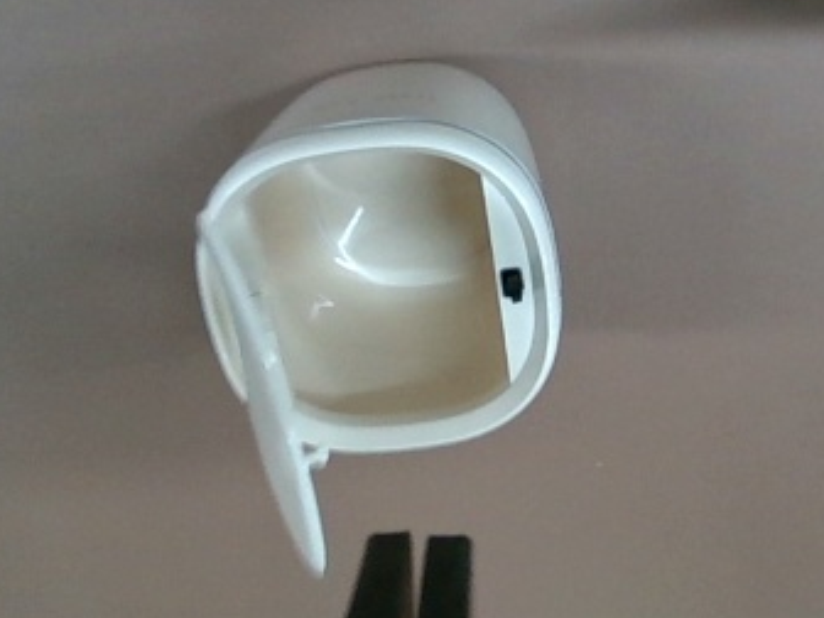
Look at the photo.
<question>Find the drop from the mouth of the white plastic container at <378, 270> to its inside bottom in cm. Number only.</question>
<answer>14</answer>
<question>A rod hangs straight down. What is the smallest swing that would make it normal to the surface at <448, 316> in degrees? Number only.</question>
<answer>86</answer>
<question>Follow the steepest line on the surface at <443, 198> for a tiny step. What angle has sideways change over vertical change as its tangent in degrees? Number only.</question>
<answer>81</answer>
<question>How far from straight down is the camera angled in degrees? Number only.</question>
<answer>27</answer>
